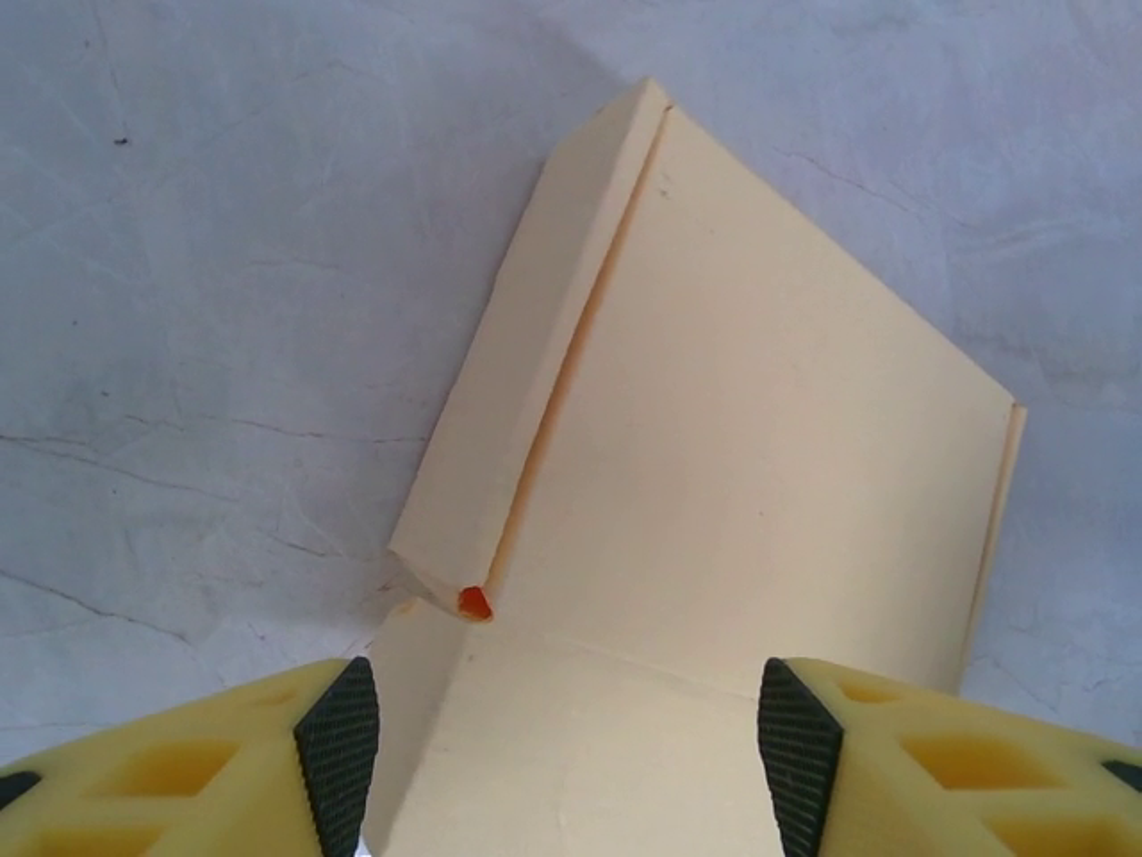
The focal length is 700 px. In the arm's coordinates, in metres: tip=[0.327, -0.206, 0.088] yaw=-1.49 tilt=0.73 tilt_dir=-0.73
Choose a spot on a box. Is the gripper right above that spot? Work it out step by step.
Box: at (766, 447)
Going straight down, the gripper lands at: (488, 654)
Offset right in the image ≈ 0.062 m
Offset up in the image ≈ 0.033 m
Image right, in the arm's axes = (cos(yaw), sin(yaw)) = (cos(-1.49), sin(-1.49)) = (0.081, -0.997)
Image up, in the arm's axes = (-sin(yaw), cos(yaw)) = (0.997, 0.081)
Move = offset right * image right + offset up * image up = 0.062 * (0.081, -0.997) + 0.033 * (0.997, 0.081) = (0.038, -0.059) m
New position = tip + move = (0.327, -0.206) + (0.038, -0.059) = (0.365, -0.265) m
Distance to move = sqrt(0.038^2 + (-0.059)^2) = 0.070 m
Lined up (within 0.02 m)? 0.070 >= 0.02, so no
